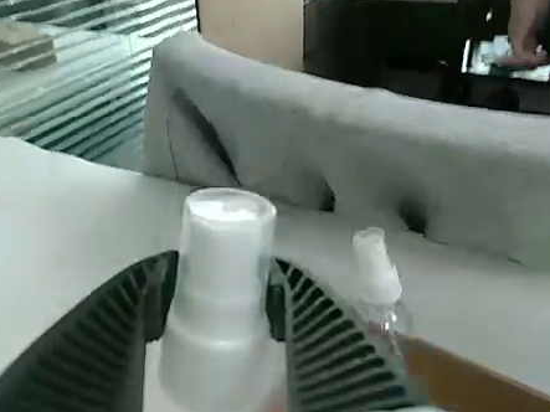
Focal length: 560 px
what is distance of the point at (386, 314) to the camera The point at (386, 314) is at a depth of 35.5 centimetres.
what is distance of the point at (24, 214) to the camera The point at (24, 214) is at a depth of 57.1 centimetres.
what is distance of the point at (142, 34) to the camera The point at (142, 34) is at a depth of 104.3 centimetres.
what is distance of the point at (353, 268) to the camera The point at (353, 268) is at a depth of 50.0 centimetres.
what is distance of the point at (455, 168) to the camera The point at (455, 168) is at a depth of 45.6 centimetres.
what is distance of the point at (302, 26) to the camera The point at (302, 26) is at a depth of 145.8 centimetres.
